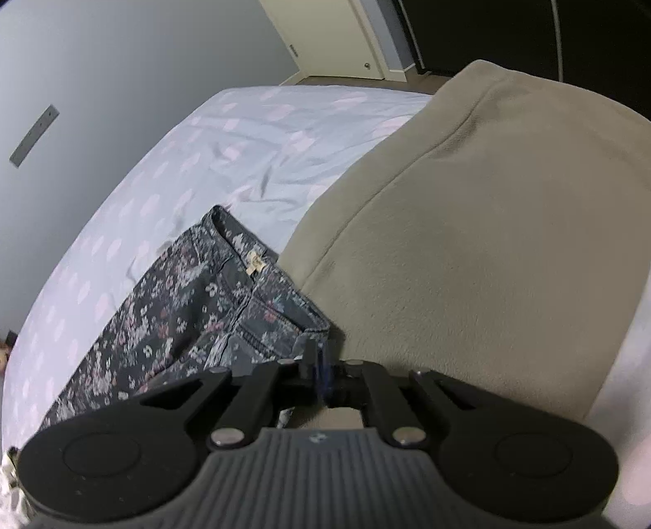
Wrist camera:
### The point at (234, 327) is how far from the camera? (in cm)
27.3 cm

### I'd like the distance from the camera to the point at (246, 402). (in cm)
7.0 cm

### Looking at this photo, what's the depth of the point at (437, 94)? (in cm)
31.2 cm

### The point at (388, 305) is how far from the camera? (in cm)
21.4 cm

### Which has the larger distance to the camera, the point at (329, 312) or the point at (353, 133)?
the point at (353, 133)

### Work out how far the point at (329, 312) is from the point at (353, 133). (in cm)
35.9 cm

### Any idea how far the point at (246, 402) is from the point at (561, 196)? (in cm)
26.4 cm

### What's the z-distance of the point at (561, 196) from the camera? (in cm)
19.4 cm

